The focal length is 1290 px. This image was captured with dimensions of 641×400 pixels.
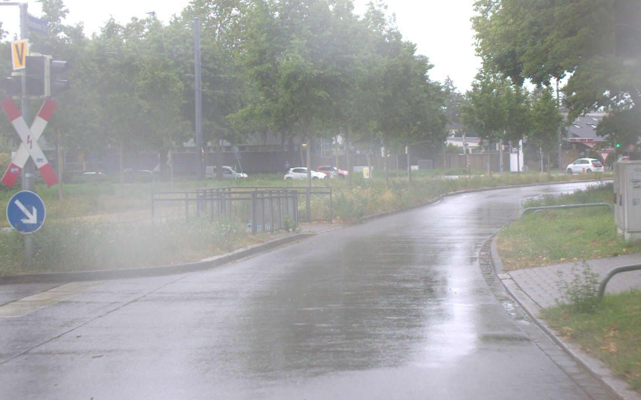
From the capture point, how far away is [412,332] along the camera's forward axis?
11808mm

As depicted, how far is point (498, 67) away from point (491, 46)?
1099 millimetres

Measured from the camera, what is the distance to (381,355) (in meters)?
10.3

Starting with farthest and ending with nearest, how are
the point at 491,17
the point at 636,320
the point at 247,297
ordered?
the point at 491,17 > the point at 247,297 > the point at 636,320

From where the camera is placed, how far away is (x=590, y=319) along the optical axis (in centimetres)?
1182

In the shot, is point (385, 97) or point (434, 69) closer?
point (385, 97)

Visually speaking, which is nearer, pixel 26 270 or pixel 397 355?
pixel 397 355

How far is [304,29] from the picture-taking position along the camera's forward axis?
37.1 meters

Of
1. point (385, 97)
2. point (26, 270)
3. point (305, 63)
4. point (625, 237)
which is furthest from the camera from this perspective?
point (385, 97)

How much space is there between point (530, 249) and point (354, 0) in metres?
16.8

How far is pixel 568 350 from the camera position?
10.9 meters

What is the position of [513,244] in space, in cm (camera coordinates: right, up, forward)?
(345, -80, 2322)

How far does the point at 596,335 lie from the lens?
10963 millimetres

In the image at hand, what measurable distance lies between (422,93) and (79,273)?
109 feet

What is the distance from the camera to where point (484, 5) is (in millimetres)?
62313

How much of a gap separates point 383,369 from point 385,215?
26733 mm

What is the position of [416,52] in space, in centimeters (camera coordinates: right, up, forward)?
(362, 555, 4900)

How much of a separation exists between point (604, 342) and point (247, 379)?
3.04 m

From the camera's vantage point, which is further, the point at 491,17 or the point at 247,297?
the point at 491,17

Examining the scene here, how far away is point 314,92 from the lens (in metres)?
36.0

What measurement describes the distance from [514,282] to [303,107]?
20422 mm

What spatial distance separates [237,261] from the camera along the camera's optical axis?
68.5ft

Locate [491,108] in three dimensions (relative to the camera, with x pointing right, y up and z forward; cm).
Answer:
(996, 530, 7542)
